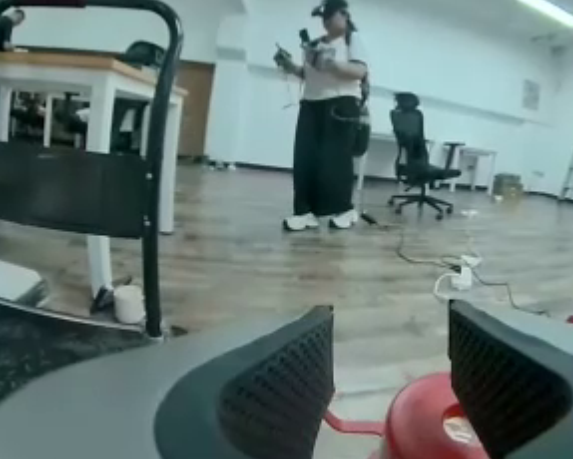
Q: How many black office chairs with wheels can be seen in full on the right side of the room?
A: There is one black office chair with wheels there.
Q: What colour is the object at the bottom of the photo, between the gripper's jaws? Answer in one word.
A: Red
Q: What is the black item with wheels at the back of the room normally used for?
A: It is an office chair, normally used for sitting on at a desk.
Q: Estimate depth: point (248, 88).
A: Its depth is about 3.84 m.
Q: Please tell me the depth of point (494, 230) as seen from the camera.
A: About 1.91 m from the camera.
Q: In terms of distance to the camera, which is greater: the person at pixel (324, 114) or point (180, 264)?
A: The person at pixel (324, 114) is more distant.
